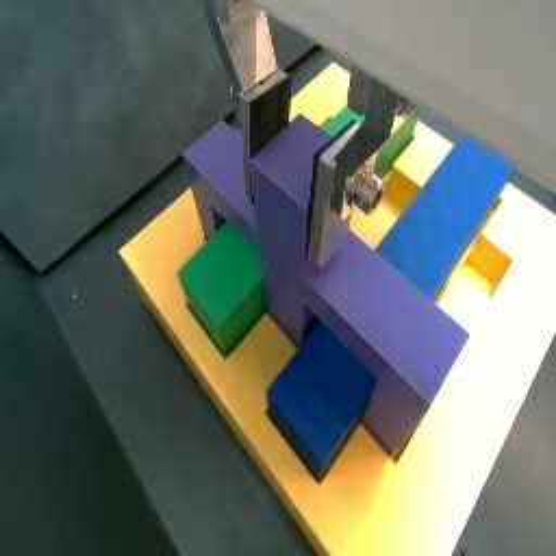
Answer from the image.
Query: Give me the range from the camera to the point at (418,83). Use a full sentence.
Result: Looking through the camera, the point at (418,83) is about 0.067 m away.
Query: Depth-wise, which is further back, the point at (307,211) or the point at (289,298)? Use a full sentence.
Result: From the camera's viewpoint, the farther of the point at (307,211) and the point at (289,298) is the point at (289,298).
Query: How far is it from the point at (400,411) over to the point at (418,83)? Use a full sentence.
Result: The actual distance between the point at (400,411) and the point at (418,83) is close to 0.106 m.
